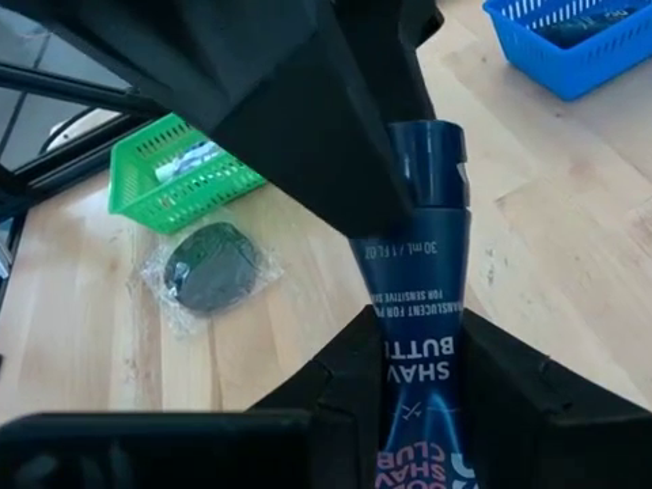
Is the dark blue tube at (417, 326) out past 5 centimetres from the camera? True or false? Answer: True
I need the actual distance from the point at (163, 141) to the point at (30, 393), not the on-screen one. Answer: Estimated: 26.1 centimetres.
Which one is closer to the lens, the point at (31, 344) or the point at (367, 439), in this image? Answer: The point at (367, 439) is nearer the lens.
